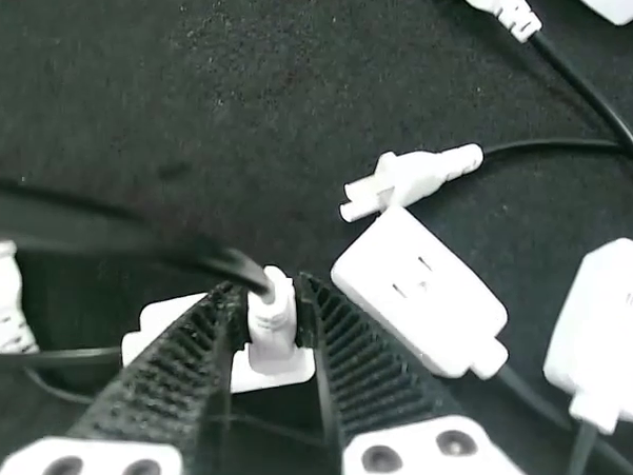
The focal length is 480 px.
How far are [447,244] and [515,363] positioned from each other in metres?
0.044

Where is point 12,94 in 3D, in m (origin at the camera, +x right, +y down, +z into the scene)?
(-0.116, -0.054, 0.179)

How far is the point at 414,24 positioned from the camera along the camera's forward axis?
0.630 ft

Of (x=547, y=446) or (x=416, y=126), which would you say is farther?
(x=416, y=126)

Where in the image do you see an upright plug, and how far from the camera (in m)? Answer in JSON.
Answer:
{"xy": [272, 322], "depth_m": 0.119}

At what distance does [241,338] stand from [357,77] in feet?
0.378

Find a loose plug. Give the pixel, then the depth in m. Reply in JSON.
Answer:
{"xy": [410, 177], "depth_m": 0.156}

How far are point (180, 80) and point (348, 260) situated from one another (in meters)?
0.098

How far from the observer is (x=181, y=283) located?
0.530 feet

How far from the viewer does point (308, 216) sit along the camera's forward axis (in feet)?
0.556

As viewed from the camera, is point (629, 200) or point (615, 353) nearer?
point (615, 353)

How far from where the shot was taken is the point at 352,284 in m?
0.146

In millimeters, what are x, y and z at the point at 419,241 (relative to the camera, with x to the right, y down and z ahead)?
(32, 1, 147)

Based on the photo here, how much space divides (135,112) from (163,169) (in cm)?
2.6

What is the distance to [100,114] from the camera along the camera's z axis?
17.7 centimetres

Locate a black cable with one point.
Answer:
(103, 241)

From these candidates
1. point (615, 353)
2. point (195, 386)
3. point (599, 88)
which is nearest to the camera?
point (195, 386)

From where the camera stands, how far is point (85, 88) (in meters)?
0.180

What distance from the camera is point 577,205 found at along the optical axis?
174 mm

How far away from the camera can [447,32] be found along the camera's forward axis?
0.191 metres
